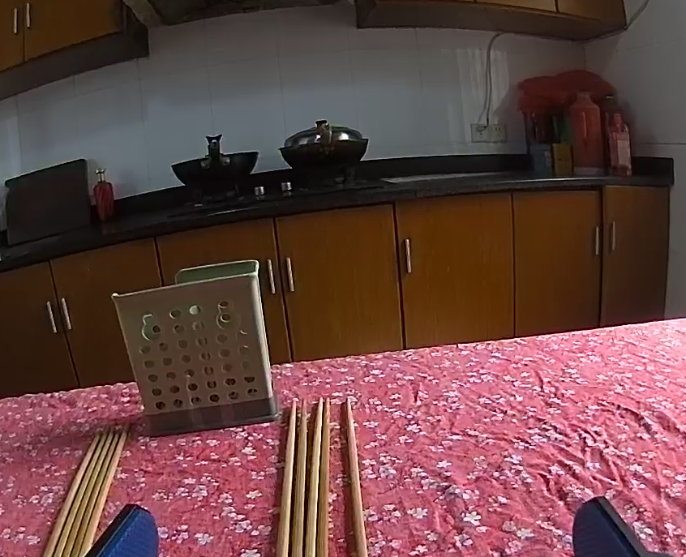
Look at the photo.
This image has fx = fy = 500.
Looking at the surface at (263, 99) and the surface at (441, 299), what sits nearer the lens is the surface at (441, 299).
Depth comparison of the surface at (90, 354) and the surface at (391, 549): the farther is the surface at (90, 354).
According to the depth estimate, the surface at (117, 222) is 1.72 m from the camera.
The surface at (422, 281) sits 1.64 m from the camera.
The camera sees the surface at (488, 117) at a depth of 2.13 m.
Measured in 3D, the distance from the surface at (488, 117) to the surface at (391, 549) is 2.16 m.
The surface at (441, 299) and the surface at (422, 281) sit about 0.09 m from each other.
